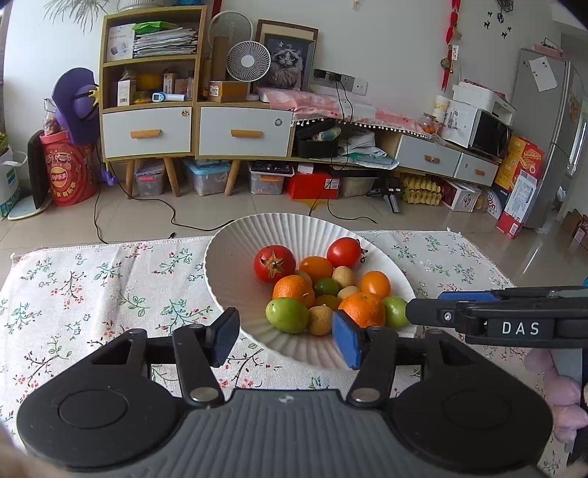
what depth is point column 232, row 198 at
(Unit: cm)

From where the picture was taken, point column 232, row 198 is about 113.7 cm away.

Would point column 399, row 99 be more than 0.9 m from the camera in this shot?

Yes.

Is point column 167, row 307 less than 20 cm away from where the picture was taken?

No.

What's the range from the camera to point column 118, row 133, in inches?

The camera sees point column 118, row 133 at a depth of 32.1 in.

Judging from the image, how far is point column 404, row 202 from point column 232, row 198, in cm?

Measured in 3D, the distance from point column 404, row 202 to point column 232, row 198 is 89.5 cm.

